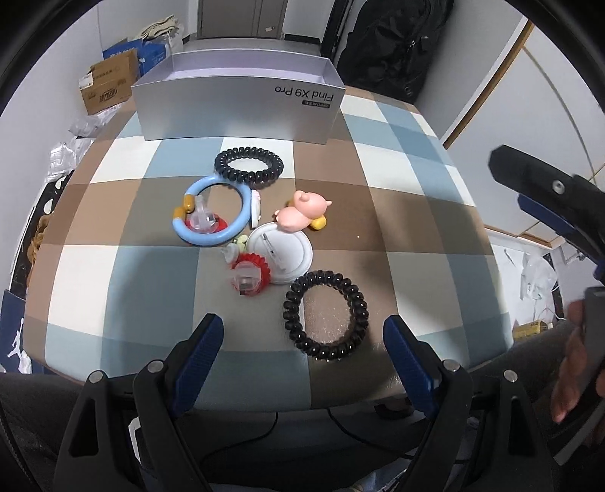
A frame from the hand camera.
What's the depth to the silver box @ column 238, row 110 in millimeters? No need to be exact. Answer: about 160 mm
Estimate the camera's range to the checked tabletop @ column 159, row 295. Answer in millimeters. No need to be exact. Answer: about 118 mm
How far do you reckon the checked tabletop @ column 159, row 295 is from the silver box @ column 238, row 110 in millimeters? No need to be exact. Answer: about 154 mm
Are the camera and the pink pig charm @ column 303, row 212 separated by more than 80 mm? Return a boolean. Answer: true
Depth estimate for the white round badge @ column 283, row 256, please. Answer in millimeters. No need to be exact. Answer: about 142 mm
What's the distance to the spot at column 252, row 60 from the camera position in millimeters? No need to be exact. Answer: about 182 mm
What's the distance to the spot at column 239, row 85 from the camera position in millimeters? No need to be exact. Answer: about 138 mm
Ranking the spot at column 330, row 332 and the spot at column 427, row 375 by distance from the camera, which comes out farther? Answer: the spot at column 330, row 332
